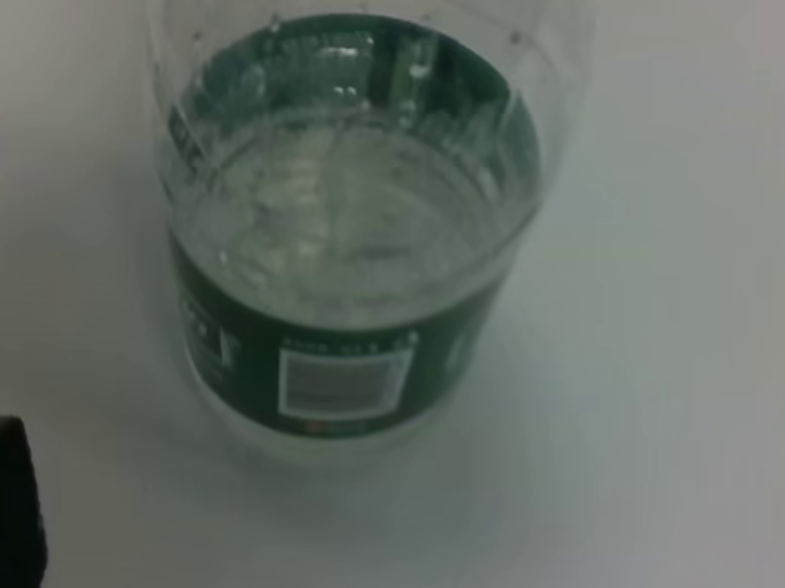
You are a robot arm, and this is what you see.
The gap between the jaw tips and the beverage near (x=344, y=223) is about 9.7 cm.
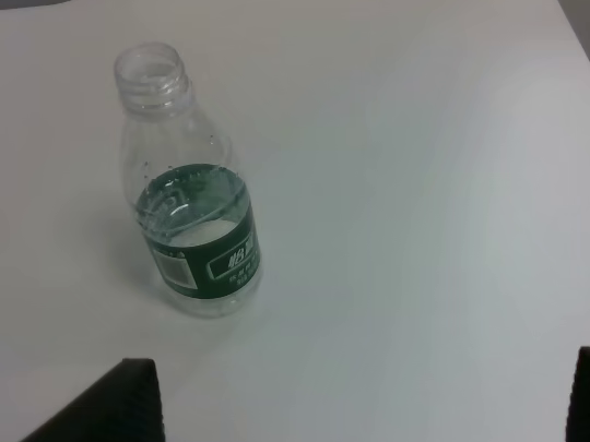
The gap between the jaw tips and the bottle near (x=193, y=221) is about 22.7 cm.
